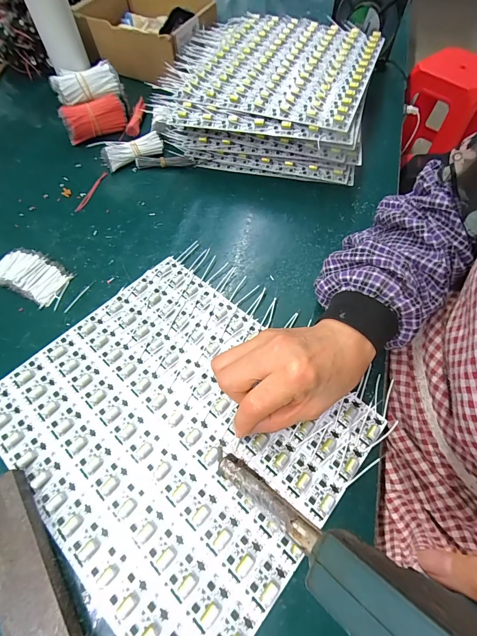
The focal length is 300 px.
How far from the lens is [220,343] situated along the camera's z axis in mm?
305

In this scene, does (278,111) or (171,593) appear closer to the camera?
(171,593)

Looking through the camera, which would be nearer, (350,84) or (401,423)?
(401,423)

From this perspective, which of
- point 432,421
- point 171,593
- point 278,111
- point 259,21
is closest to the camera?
point 171,593

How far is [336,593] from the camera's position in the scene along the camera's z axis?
0.128m

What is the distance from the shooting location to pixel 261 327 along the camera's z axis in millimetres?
315

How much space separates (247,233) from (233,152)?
5.53 inches

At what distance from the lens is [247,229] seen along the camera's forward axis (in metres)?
0.391

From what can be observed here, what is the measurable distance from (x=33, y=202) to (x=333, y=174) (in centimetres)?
42.1

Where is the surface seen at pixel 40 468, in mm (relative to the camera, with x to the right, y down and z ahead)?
(-162, 123, 248)

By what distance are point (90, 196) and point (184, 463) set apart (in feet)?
1.266

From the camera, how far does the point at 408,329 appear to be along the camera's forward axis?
0.266 metres

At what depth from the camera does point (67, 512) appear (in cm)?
23.3

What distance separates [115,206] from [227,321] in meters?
0.246

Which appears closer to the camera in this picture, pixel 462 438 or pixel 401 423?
pixel 462 438

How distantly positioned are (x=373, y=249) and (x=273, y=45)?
42.0 cm

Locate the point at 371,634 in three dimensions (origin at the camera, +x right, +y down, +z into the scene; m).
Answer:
(0.051, 0.120, 0.115)

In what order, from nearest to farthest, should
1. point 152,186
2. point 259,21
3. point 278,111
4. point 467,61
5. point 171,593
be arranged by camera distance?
point 171,593
point 278,111
point 152,186
point 259,21
point 467,61

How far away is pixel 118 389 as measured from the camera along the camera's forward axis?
0.282 m

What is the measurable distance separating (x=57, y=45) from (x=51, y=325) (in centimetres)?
59.8

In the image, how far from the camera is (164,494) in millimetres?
238

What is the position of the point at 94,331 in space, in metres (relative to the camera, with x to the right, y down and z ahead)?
(-0.150, 0.014, 0.314)

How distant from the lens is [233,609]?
205mm
